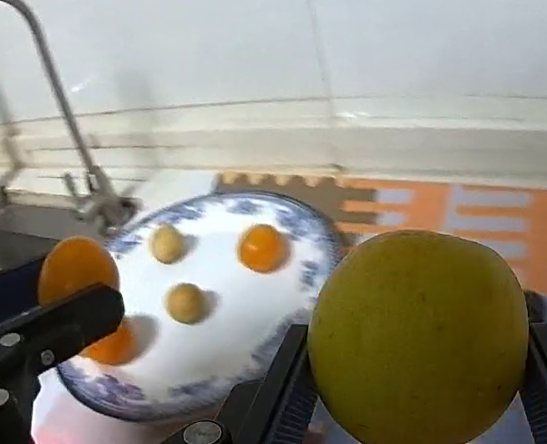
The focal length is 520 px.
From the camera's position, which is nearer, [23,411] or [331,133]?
[23,411]

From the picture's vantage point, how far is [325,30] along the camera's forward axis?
386 millimetres

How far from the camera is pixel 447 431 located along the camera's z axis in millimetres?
90

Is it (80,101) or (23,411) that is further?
(80,101)

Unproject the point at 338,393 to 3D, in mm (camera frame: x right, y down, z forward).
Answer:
(12, 34, 97)

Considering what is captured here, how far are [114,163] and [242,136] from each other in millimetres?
190

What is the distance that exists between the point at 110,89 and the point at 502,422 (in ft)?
1.614

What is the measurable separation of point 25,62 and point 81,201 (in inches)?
9.81

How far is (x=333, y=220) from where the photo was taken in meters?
0.385

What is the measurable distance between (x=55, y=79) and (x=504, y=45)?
0.375 meters

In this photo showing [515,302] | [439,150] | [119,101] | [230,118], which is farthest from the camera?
[119,101]

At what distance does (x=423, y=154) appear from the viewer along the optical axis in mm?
398

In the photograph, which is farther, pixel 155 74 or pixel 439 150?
pixel 155 74

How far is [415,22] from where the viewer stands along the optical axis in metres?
0.347

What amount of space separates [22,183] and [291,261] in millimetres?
473

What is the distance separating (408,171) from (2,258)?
45.6 centimetres

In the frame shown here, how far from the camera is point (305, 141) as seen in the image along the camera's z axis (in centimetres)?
44.3

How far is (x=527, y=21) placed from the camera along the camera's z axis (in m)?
0.307

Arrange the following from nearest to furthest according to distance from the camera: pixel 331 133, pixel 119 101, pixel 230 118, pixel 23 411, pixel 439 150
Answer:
1. pixel 23 411
2. pixel 439 150
3. pixel 331 133
4. pixel 230 118
5. pixel 119 101

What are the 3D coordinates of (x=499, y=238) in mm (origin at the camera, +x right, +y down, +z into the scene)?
(149, 12, 319)

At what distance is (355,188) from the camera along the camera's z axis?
1.326 feet

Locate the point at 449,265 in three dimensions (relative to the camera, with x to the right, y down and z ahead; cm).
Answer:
(3.2, 0.8, 9.1)

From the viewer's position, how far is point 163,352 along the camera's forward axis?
322 mm
